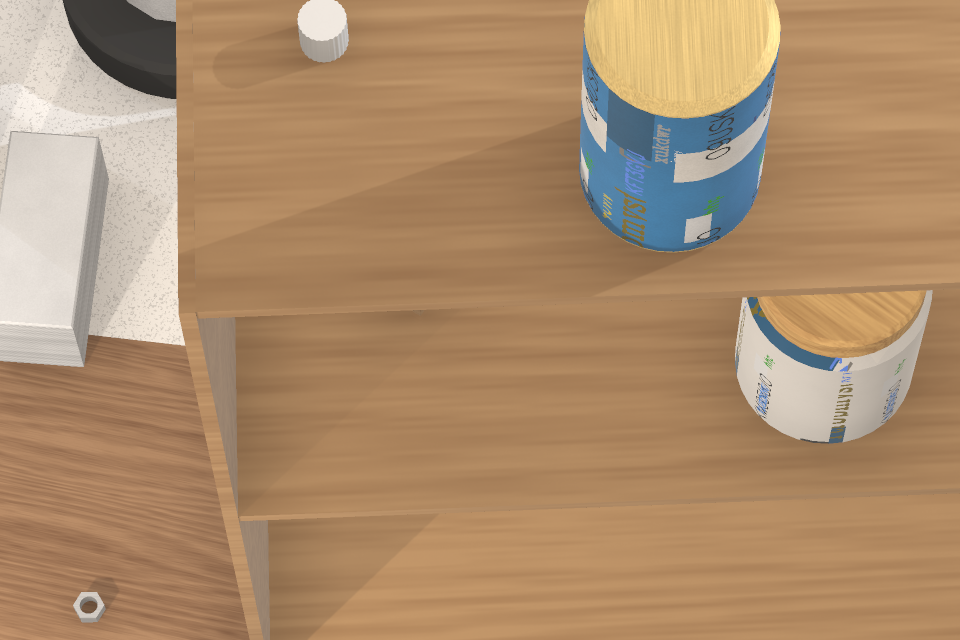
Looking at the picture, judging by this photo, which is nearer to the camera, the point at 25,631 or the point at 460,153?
the point at 460,153

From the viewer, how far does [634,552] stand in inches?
70.98

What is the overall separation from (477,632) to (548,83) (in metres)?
0.45

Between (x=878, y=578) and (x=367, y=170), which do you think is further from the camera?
(x=878, y=578)

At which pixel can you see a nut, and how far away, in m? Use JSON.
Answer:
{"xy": [84, 599], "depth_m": 1.799}

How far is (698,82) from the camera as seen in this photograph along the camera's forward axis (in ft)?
4.16

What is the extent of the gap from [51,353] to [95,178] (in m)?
0.09

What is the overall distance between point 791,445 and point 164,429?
0.38 meters

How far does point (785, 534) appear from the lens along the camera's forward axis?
1805 mm

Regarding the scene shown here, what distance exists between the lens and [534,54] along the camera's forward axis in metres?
1.41

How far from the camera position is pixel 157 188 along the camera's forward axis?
1884 mm

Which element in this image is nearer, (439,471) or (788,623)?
(439,471)

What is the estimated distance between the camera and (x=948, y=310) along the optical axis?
5.277ft

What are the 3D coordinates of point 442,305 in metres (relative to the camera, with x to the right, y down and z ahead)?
(-0.014, -0.005, 1.374)

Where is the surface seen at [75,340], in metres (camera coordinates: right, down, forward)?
(-0.193, 0.010, 1.815)

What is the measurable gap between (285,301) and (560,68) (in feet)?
0.45

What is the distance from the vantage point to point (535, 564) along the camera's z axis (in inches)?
70.91

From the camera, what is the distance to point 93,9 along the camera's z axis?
1882mm

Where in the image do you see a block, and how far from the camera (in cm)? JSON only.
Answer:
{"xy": [49, 246], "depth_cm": 181.7}
